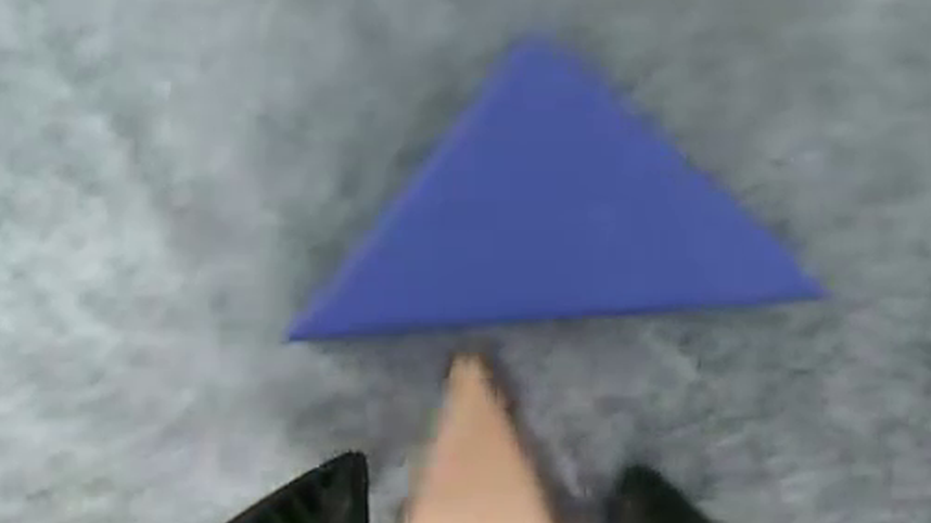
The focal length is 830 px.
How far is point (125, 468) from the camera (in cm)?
12.6
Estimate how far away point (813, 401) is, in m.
0.115
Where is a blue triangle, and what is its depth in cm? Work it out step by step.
Position in the image: (553, 208)
Edge pixels: (534, 39), (556, 318)
Size in the image = √((556 − 534)² + (318 − 39)²) = 280 px
Physical size ≈ 3.4 cm
Depth = focal length × physical size ÷ size in the image = 830 × 3.4 ÷ 280 = 10.1 cm
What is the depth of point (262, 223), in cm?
11.3
